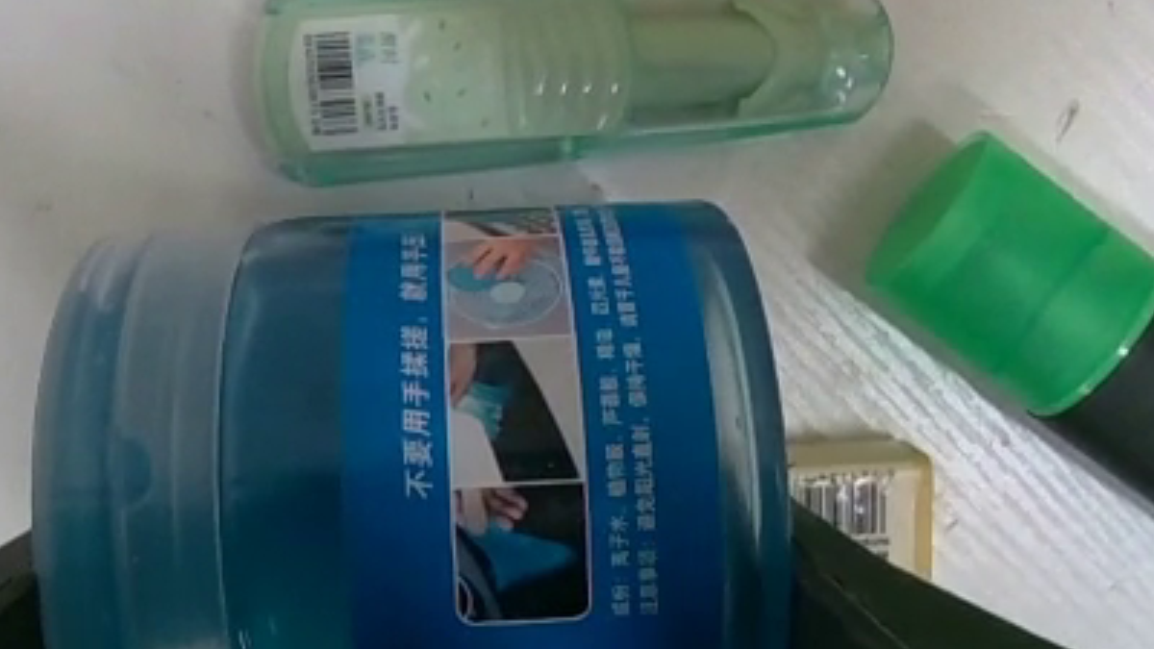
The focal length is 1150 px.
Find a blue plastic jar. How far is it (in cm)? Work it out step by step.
Position in the image: (411, 494)
Endpoints: (37, 510), (783, 476)
Apparent size = √((783 - 37)² + (510 - 476)²) = 747 px
Actual size ≈ 6.6 cm
Distance = focal length · actual size / apparent size = 1150 · 6.6 / 747 = 10.2 cm
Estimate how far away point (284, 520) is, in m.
0.10
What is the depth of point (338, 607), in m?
0.10
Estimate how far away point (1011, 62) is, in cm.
16.1
